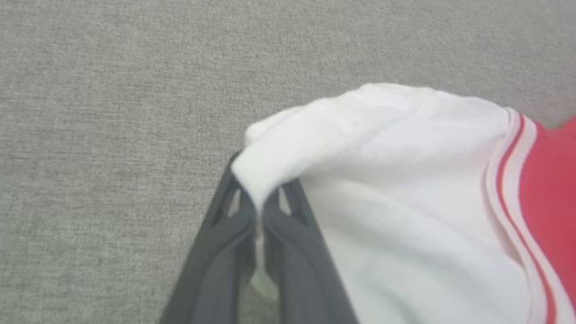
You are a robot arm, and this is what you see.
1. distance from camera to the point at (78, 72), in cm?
18 cm
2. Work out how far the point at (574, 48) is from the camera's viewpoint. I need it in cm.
31 cm
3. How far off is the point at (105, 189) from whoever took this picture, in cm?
15 cm
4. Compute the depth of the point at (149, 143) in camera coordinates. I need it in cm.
17 cm
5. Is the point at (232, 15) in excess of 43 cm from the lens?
no
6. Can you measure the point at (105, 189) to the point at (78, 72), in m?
0.06 m
